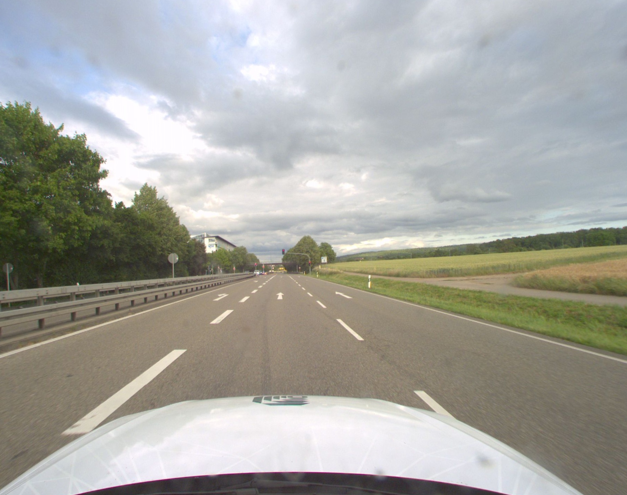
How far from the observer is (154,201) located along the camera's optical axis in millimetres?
45287

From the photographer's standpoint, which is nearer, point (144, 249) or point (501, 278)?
point (501, 278)

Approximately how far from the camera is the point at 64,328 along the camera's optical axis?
25.3 ft

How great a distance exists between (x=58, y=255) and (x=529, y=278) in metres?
31.8

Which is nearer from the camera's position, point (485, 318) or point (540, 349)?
point (540, 349)

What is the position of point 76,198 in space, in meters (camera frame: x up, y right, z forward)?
(4.10, -19.85, 26.19)

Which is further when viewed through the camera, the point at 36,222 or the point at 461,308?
the point at 36,222

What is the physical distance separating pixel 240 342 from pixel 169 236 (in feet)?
142

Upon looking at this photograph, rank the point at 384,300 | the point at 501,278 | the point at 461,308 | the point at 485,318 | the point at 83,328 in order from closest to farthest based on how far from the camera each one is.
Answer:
the point at 83,328 → the point at 485,318 → the point at 461,308 → the point at 384,300 → the point at 501,278

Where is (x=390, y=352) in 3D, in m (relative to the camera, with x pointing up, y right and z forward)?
(-1.85, 1.33, 6.06)

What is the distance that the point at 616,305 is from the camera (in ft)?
39.3

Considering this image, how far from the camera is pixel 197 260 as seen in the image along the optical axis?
6800 centimetres

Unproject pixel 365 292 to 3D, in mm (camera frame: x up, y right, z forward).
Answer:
(-2748, 3019, 20724)

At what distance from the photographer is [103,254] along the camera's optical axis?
28.9 m

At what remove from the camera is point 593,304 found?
1268 cm

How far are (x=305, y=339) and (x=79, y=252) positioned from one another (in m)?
27.2

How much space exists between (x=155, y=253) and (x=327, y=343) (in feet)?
144

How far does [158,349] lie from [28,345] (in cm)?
296

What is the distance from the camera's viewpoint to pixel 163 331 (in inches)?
315

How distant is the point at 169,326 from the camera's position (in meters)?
8.71

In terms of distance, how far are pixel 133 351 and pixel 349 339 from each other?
4.28 meters

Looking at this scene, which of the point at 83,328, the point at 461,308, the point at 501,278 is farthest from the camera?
the point at 501,278

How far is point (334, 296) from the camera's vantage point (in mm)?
18408
